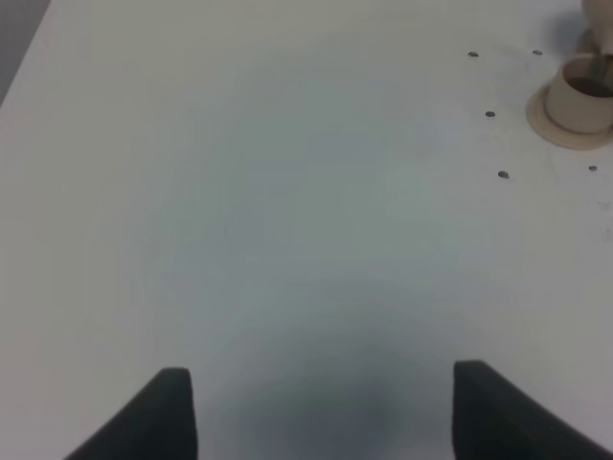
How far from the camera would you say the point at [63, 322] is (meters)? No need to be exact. 0.31 m
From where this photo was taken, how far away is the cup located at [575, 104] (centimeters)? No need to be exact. 37 cm
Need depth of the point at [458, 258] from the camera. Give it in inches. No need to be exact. 13 in
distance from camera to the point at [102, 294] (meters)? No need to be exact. 0.32 m
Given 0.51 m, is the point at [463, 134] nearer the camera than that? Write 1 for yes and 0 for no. 1
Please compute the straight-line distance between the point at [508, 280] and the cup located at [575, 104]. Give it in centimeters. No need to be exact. 13 cm
